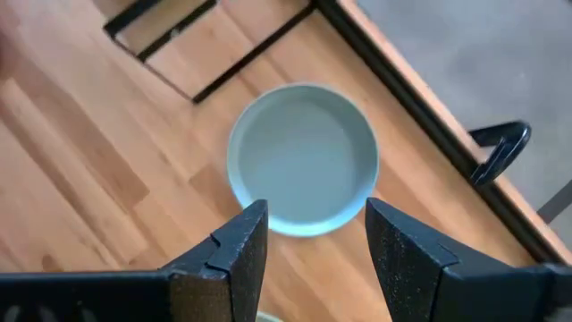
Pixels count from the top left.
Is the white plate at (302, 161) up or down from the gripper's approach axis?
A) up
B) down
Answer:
B
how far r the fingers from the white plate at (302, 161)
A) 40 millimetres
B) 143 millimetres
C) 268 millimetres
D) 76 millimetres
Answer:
C
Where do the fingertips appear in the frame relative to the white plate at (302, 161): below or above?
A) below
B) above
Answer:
A
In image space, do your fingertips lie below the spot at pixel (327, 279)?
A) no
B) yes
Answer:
A
